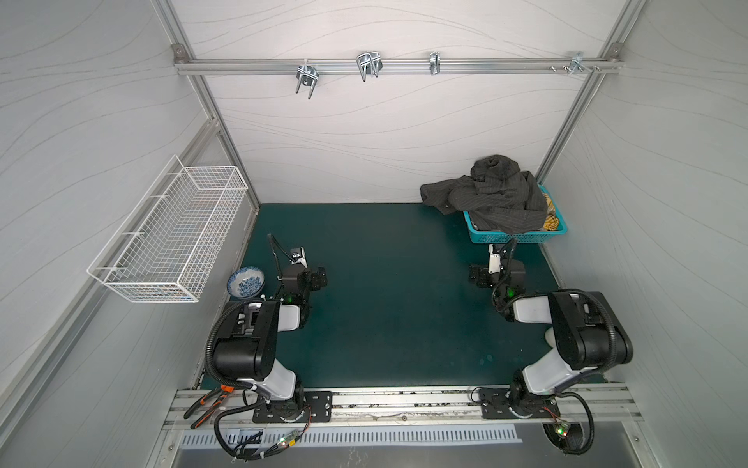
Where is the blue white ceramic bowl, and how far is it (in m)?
(246, 283), 0.980 m
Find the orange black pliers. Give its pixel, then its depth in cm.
(208, 411), 72.3 cm
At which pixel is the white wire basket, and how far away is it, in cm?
(168, 248), 69.8 cm
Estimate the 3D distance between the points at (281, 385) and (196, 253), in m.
0.331
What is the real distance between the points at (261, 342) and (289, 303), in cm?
29.8
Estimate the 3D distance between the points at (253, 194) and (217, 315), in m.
0.504
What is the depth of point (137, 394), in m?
0.648
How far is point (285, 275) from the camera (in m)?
0.734
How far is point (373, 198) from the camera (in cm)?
123.9
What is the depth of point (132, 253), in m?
0.607
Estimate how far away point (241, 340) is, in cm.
47.3
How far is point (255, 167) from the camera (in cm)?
113.8
